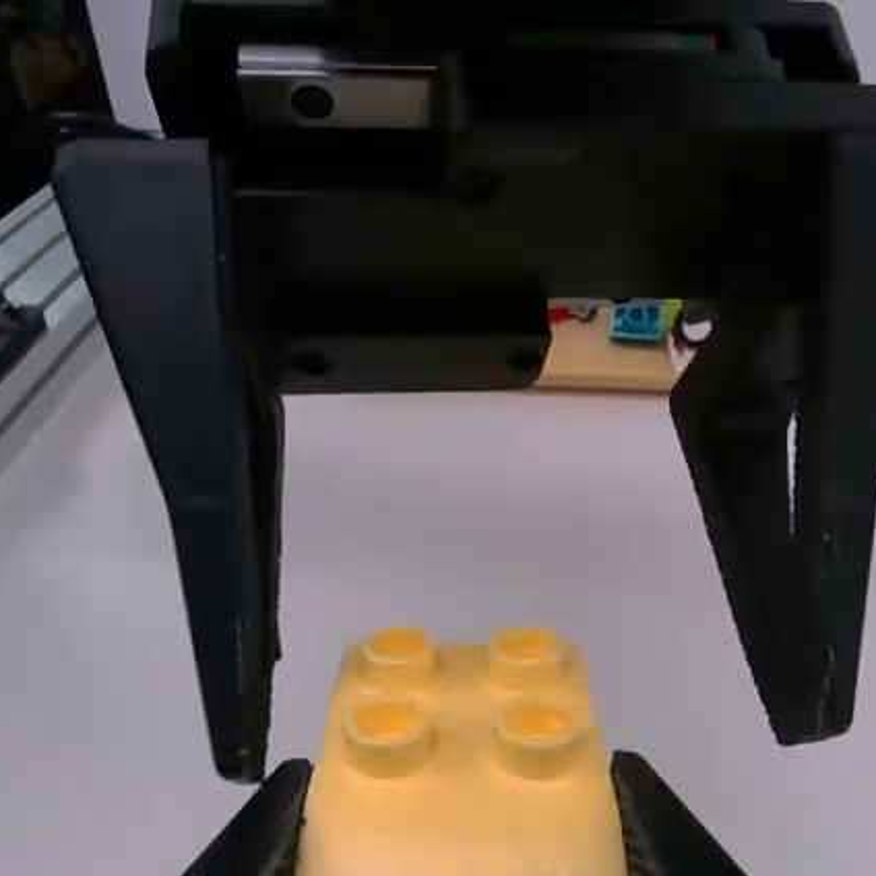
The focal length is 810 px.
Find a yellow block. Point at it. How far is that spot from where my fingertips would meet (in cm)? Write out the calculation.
Where the fingertips would meet: at (464, 802), depth ≈ 9.5 cm
Yellow block: at (463, 858), depth ≈ 7.4 cm
Ahead = object depth - fingertip depth = 7.4 - 9.5 = -2.1 cm
Right of the fingertips ≈ 0.0 cm
Down from the fingertips ≈ -0.2 cm
Distance = √(ahead² + right² + down²) = √((-2.1)² + 0.0² + (-0.2)²) = 2.1 cm
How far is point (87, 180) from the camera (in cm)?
9.3
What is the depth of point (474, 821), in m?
0.08
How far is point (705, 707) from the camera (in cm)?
32.0
